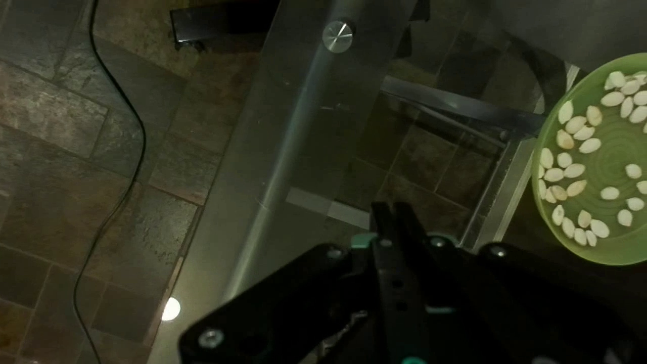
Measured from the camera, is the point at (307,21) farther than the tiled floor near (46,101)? no
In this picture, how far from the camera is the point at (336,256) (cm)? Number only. 11.7
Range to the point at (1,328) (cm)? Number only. 109.3
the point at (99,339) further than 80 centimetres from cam yes
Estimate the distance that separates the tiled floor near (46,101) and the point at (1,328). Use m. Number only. 0.687
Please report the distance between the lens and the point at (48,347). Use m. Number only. 1.121
